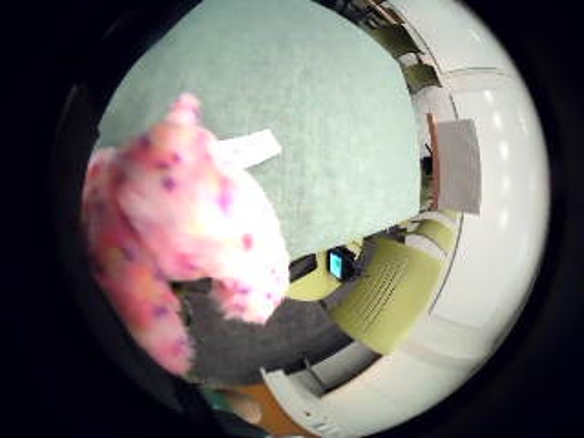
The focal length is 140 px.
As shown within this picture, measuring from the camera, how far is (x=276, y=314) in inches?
42.34
